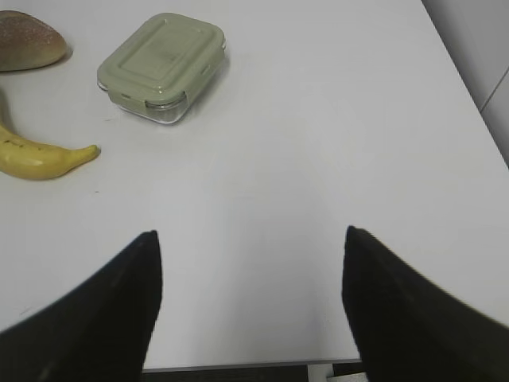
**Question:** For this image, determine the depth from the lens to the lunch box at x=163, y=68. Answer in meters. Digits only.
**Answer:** 0.420

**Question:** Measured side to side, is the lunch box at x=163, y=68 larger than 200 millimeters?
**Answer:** No

